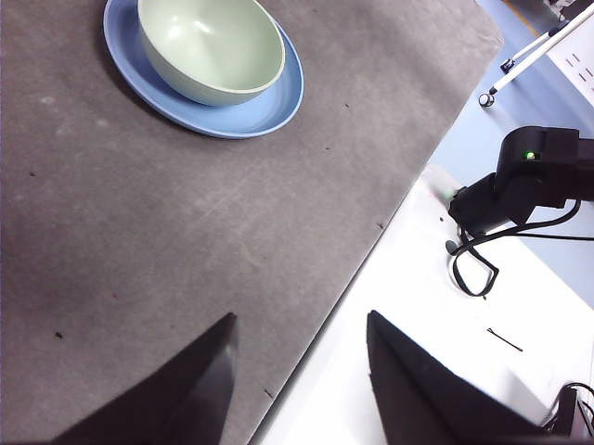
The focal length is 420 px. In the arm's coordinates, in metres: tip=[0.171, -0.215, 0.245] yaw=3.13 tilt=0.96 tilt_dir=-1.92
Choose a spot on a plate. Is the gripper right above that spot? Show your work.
Plate: pixel (269, 104)
Where the gripper would land: (172, 409)
Offset right in the image ~ 0.054 m
Offset up in the image ~ 0.303 m
Image right, in the arm's axes = (cos(yaw), sin(yaw)) = (cos(3.13), sin(3.13)) = (-1.000, 0.012)
Image up, in the arm's axes = (-sin(yaw), cos(yaw)) = (-0.012, -1.000)
Move = offset right * image right + offset up * image up = 0.054 * (-1.000, 0.012) + 0.303 * (-0.012, -1.000) = (-0.058, -0.302) m
Goal = tip + move = (0.171, -0.215) + (-0.058, -0.302) = (0.113, -0.517) m
Length of the move = sqrt((-0.058)**2 + (-0.302)**2) = 0.308 m
Lined up (within 0.02 m)? 0.308 >= 0.02, so no
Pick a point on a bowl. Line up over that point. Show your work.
Bowl: pixel (210, 45)
Where the gripper would land: (172, 409)
Offset right in the image ~ -0.016 m, ignoring height (the point only appears right of the landing spot because of the viewpoint)
Offset up in the image ~ 0.357 m
Image right, in the arm's axes = (cos(yaw), sin(yaw)) = (cos(3.13), sin(3.13)) = (-1.000, 0.012)
Image up, in the arm's axes = (-sin(yaw), cos(yaw)) = (-0.012, -1.000)
Move = offset right * image right + offset up * image up = -0.016 * (-1.000, 0.012) + 0.357 * (-0.012, -1.000) = (0.012, -0.357) m
Goal = tip + move = (0.171, -0.215) + (0.012, -0.357) = (0.183, -0.572) m
Length of the move = sqrt(0.012**2 + (-0.357)**2) = 0.357 m
Lined up before the move (within 0.02 m)? 0.357 >= 0.02, so no
